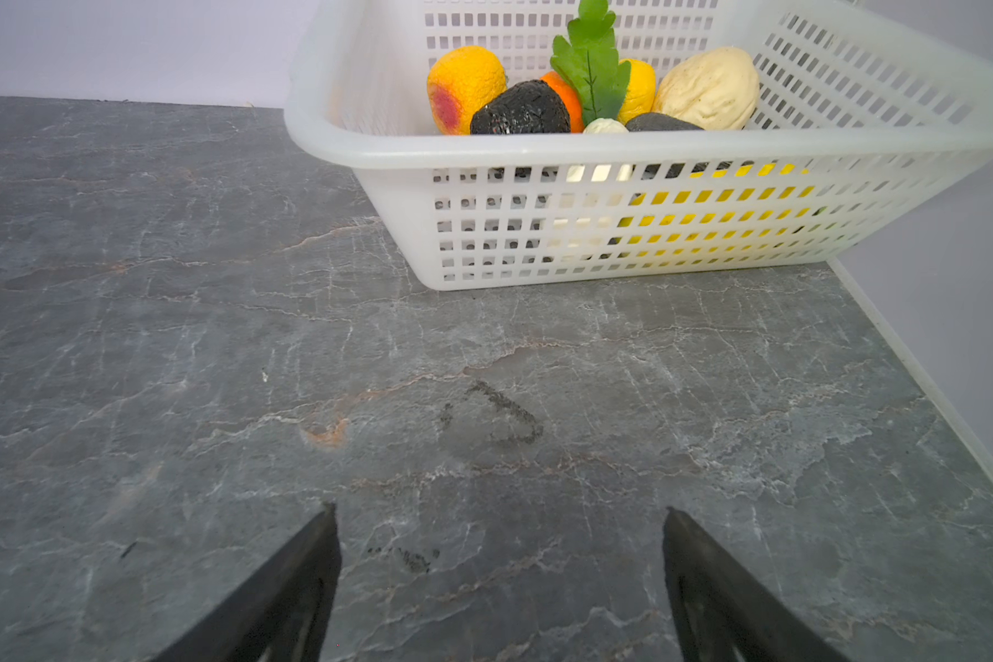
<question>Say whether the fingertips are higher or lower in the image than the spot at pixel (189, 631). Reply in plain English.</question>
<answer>In the image, the fingertips appear higher than the spot at pixel (189, 631).</answer>
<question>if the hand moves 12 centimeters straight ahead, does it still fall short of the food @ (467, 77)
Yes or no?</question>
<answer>yes</answer>
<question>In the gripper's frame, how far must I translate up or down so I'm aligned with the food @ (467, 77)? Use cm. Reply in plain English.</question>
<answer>Move the gripper 11.2 centimeters up.</answer>
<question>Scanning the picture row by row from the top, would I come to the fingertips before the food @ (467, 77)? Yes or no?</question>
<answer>No.</answer>
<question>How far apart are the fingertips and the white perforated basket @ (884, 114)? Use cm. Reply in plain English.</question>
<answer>Estimated at 33.2 centimeters.</answer>
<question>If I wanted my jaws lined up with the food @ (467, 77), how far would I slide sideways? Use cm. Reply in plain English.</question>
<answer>Close to 2.0 centimeters left.</answer>
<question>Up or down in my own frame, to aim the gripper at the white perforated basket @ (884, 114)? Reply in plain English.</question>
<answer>Shift up.</answer>
